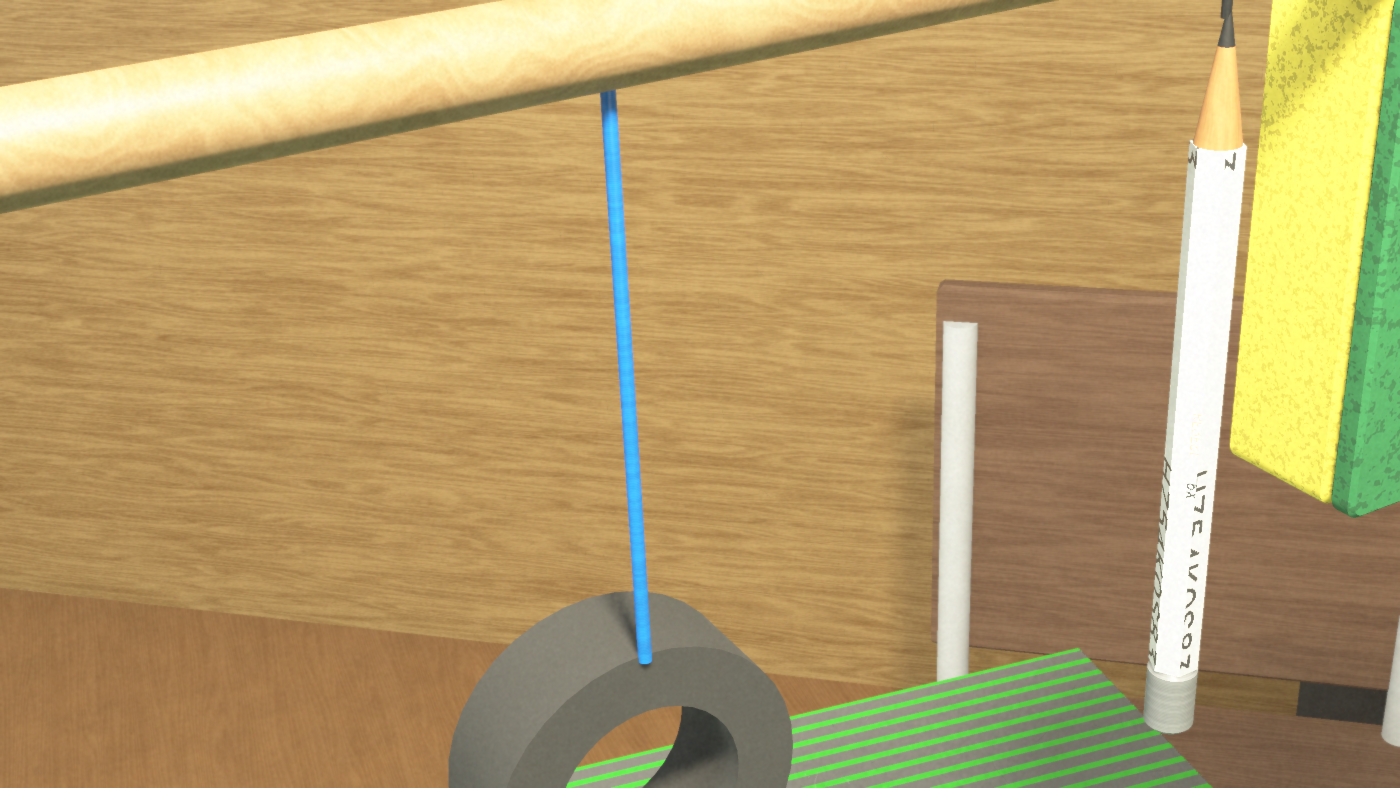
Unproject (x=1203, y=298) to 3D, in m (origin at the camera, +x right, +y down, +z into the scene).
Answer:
(0.084, -0.016, 0.303)

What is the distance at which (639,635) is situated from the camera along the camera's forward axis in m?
0.269

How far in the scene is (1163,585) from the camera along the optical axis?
32.9cm

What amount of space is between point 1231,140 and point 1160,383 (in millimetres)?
1199

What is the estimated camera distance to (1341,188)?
13.15 inches

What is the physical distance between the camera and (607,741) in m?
2.341

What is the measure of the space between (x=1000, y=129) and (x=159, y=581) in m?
1.416

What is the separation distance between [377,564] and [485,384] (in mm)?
353

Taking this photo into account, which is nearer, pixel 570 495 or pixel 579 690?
pixel 579 690

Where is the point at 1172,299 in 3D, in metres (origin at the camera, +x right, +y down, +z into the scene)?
(0.373, -0.075, 1.426)

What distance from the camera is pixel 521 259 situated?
228.2 centimetres

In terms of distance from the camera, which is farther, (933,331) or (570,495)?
(570,495)

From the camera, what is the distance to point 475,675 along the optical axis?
248.8 cm

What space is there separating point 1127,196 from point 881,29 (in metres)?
1.871

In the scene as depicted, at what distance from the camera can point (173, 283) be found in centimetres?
243.0

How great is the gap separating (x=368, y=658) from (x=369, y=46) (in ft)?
7.875

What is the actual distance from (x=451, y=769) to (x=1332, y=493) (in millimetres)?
182

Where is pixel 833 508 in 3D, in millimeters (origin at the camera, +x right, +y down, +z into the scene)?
(172, 147, 2326)

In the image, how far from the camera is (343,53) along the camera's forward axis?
210 millimetres

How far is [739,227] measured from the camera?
218.8 cm

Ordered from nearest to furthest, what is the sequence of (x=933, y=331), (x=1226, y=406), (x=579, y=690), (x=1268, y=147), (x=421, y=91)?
(x=421, y=91), (x=579, y=690), (x=1268, y=147), (x=1226, y=406), (x=933, y=331)

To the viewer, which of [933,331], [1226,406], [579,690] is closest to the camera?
[579,690]

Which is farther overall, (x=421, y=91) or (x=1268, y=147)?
(x=1268, y=147)
